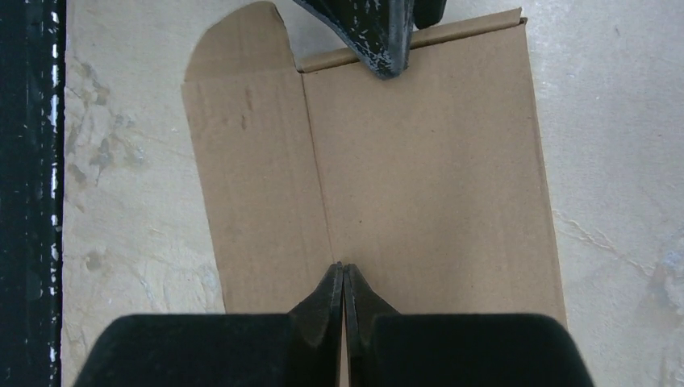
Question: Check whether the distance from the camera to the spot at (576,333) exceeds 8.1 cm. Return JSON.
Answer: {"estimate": true}

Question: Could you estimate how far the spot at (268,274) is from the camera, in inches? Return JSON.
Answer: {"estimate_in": 6.0}

